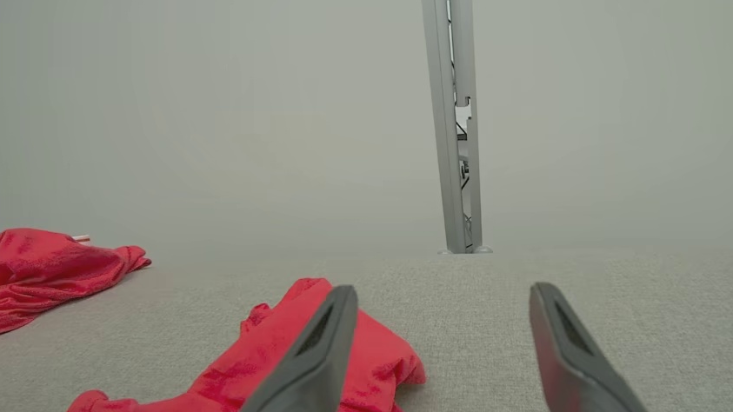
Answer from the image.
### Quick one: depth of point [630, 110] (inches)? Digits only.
24.8

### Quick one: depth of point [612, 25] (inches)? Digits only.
23.8

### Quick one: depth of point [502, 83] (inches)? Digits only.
26.7

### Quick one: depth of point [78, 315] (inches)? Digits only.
18.5

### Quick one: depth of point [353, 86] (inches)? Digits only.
29.1

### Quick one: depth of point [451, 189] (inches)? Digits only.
29.7

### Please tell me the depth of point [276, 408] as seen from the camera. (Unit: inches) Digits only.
2.8

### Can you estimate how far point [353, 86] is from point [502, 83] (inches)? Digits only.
9.4

